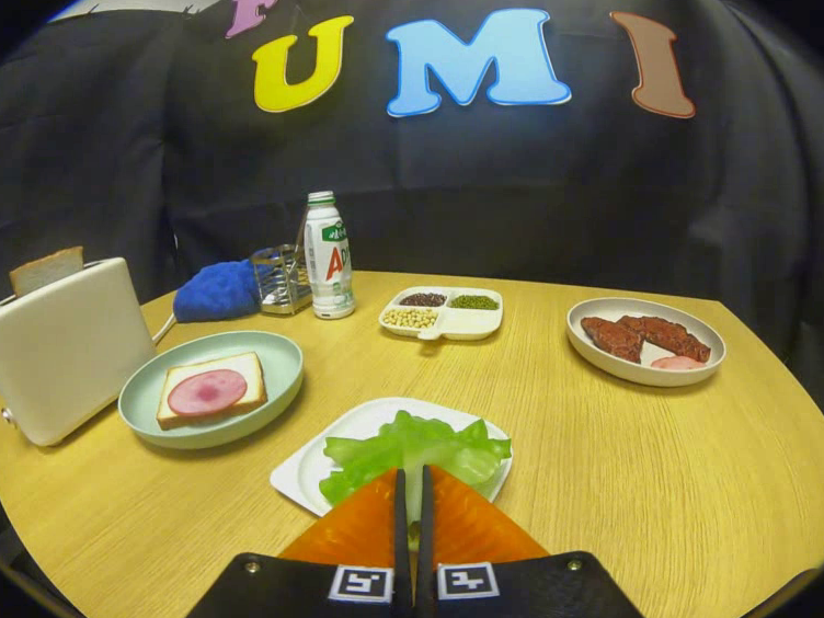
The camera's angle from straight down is 68 degrees.
